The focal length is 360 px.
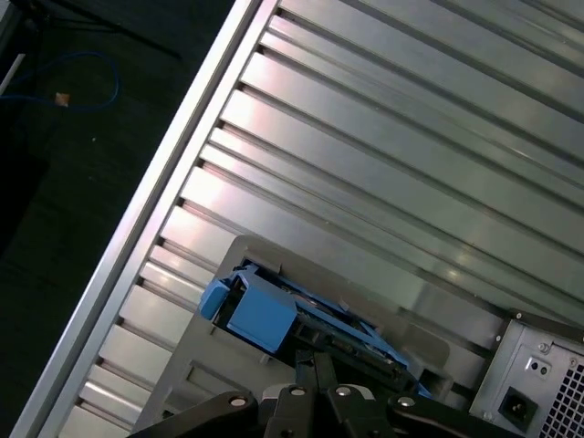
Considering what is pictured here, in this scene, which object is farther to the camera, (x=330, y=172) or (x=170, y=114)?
(x=170, y=114)

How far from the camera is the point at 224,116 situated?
32.9 centimetres

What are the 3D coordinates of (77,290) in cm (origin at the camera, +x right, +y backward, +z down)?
(-67.3, -111.8, 21.0)

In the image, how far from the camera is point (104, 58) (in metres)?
1.16

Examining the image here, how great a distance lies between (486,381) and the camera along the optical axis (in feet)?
1.04

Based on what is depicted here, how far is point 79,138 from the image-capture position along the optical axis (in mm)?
1144

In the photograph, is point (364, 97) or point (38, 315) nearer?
point (364, 97)

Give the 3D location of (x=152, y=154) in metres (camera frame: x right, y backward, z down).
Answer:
(-0.444, -1.145, -0.219)

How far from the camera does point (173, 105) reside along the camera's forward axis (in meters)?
1.15

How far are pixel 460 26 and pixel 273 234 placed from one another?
0.862ft

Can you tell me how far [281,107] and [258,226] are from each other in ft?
0.37

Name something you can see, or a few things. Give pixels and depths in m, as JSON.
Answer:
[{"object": "blue plastic carrier", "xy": [259, 315], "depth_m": 0.166}]

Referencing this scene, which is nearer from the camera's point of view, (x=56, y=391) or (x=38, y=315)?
(x=56, y=391)

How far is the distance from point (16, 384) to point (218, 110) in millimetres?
1262

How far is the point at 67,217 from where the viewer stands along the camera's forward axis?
113.0 cm

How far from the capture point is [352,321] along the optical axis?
285 millimetres

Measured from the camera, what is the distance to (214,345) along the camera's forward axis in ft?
1.02

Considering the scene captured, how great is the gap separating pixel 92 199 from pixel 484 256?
1.15 meters
